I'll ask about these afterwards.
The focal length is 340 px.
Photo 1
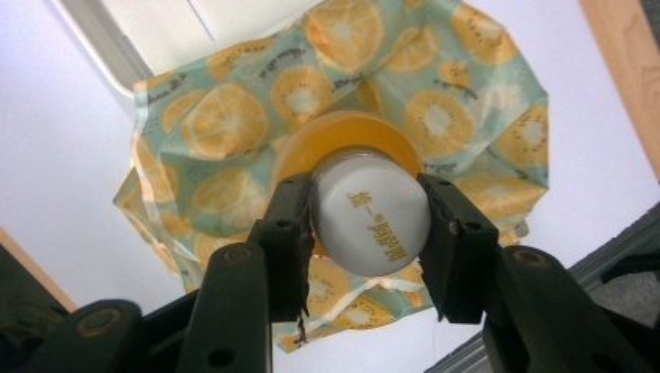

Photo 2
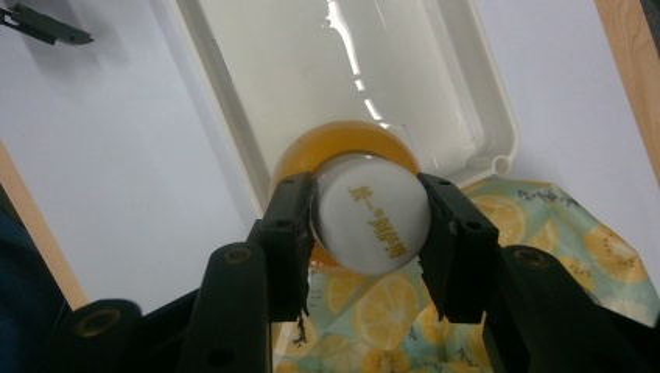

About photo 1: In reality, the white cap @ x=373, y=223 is 32 mm wide.
